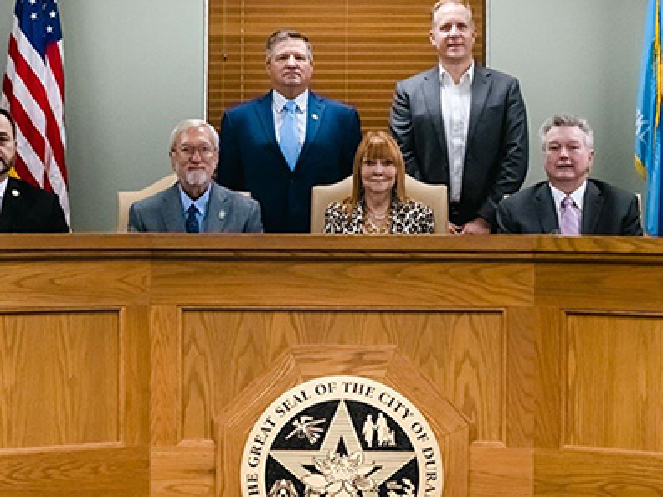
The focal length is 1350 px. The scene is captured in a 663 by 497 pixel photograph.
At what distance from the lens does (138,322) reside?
313 centimetres

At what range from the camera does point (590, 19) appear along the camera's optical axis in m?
6.26

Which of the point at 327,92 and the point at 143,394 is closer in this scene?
the point at 143,394

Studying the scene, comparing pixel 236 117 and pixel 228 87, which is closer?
pixel 236 117

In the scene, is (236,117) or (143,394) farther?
(236,117)

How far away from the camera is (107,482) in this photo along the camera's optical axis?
10.2 ft

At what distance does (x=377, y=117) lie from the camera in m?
6.34

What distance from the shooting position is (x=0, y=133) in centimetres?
408

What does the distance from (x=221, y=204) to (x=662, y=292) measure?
170 centimetres

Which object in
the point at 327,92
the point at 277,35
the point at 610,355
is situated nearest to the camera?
the point at 610,355

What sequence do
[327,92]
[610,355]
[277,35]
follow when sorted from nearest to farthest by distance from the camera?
[610,355] < [277,35] < [327,92]

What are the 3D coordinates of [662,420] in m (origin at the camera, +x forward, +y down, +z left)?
(3.00, 0.39, -0.74)

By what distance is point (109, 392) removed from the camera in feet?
10.2

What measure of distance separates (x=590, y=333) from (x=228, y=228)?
1.51m

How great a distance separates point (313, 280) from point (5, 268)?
694 millimetres

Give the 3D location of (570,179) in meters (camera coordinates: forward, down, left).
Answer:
(4.05, -0.21, -0.72)

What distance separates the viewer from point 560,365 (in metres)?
3.08

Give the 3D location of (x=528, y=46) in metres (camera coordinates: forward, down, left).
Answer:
(6.26, -0.94, -0.91)

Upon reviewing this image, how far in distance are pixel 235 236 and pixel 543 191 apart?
1274 mm

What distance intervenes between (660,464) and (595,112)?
3489mm

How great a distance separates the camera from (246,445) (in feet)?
10.1

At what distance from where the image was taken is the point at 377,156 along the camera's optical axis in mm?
4238

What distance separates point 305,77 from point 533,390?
210 cm
